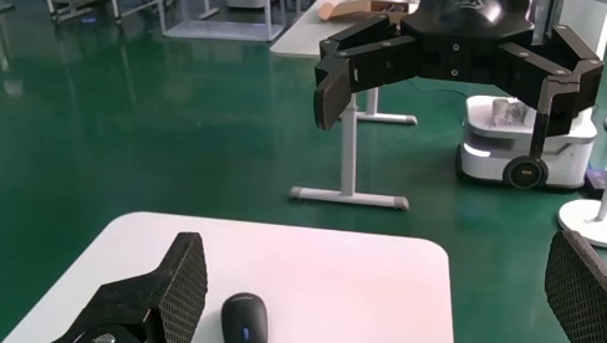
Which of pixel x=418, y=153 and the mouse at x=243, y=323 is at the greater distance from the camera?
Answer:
pixel x=418, y=153
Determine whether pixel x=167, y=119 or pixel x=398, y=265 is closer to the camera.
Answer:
pixel x=398, y=265
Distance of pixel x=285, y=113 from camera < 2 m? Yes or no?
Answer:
no
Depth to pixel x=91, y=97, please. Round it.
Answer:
approx. 3.5 m
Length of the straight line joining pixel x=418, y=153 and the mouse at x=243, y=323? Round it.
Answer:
approx. 2.3 m
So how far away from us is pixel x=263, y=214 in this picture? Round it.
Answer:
approx. 2.3 m
